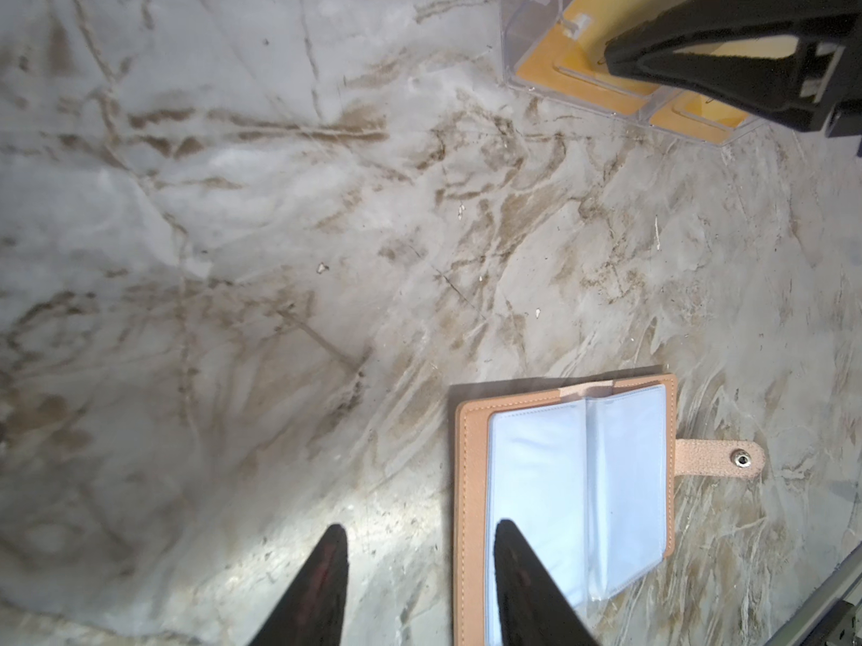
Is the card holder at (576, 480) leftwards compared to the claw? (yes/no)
no
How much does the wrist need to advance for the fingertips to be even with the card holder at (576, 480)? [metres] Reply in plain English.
The approach-axis offset between the TCP and the card holder at (576, 480) is 0.061 metres.
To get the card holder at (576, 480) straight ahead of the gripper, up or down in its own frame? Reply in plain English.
To aim directly at the card holder at (576, 480), the end effector must shift, in its own frame, down.
